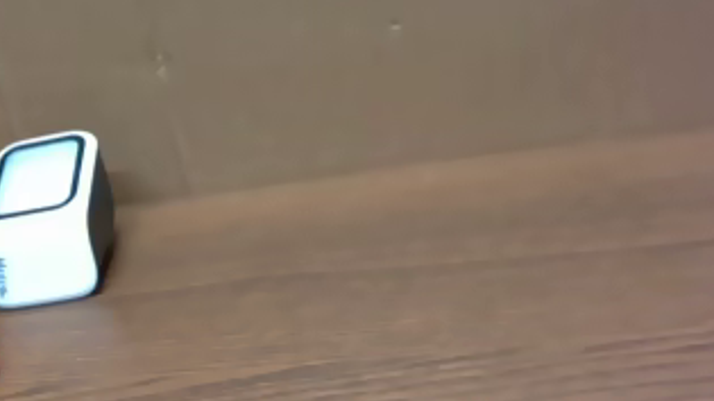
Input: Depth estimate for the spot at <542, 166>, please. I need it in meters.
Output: 0.599 m
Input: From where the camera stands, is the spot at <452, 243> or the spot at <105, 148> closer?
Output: The spot at <452, 243>
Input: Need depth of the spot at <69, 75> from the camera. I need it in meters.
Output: 0.607 m
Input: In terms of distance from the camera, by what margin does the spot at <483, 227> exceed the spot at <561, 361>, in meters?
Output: 0.132 m
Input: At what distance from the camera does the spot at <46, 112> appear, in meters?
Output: 0.621 m
